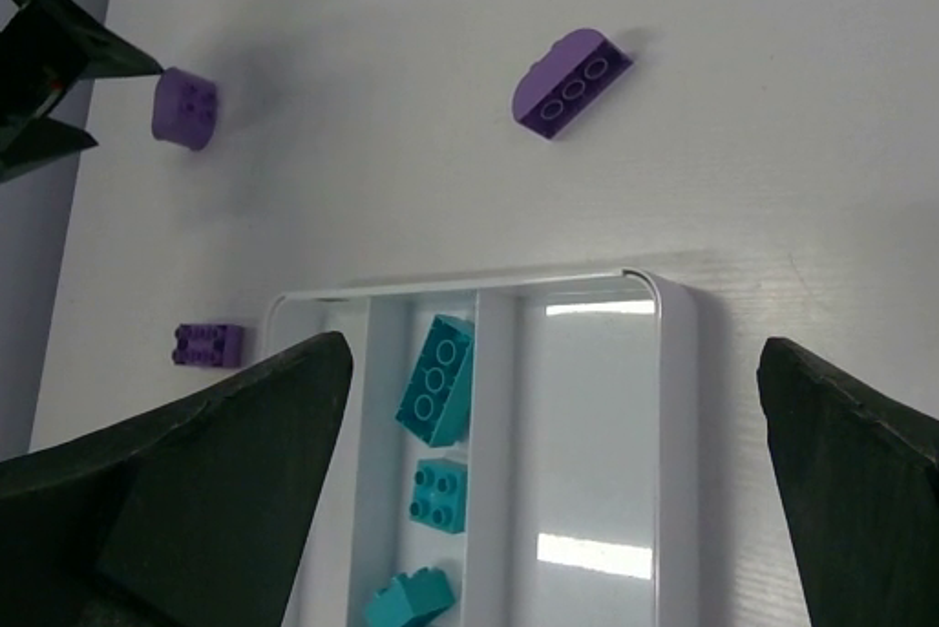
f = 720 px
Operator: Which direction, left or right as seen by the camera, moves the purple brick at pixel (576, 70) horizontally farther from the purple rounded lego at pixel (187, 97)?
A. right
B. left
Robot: A.
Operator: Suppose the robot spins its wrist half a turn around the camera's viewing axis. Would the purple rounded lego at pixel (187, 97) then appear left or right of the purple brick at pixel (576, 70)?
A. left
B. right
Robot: B.
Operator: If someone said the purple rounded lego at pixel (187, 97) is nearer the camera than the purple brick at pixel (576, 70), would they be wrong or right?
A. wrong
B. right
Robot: A.
